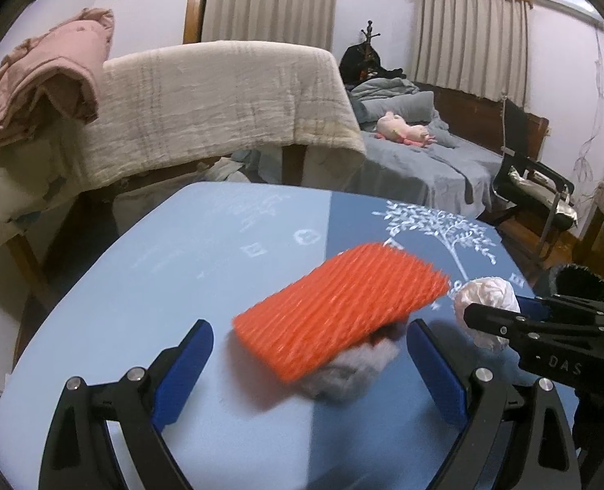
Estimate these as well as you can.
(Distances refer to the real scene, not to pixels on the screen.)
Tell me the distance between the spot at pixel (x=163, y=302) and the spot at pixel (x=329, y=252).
About 17.9 cm apart.
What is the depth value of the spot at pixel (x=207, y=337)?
Depth: 10.7 cm.
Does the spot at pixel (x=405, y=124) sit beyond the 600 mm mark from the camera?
yes
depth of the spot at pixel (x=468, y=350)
Looks like 17.0 cm.
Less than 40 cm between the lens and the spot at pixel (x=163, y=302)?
yes
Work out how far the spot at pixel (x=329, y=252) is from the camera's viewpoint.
I'd estimate 27.6 cm.
